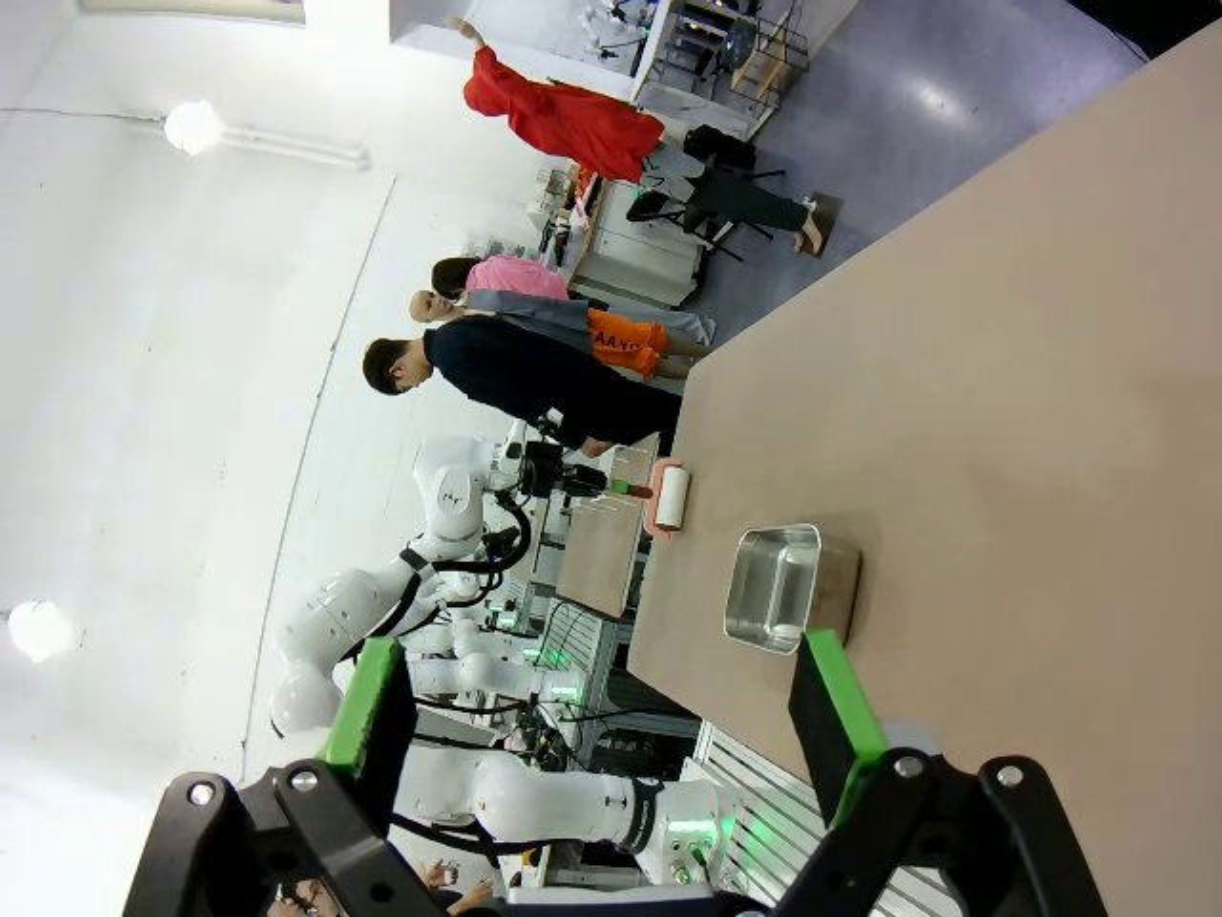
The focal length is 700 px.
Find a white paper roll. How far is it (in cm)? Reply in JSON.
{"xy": [673, 497], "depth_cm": 115.7}
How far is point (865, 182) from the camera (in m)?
2.47
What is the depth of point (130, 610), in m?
4.36
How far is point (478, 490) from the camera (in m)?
1.08
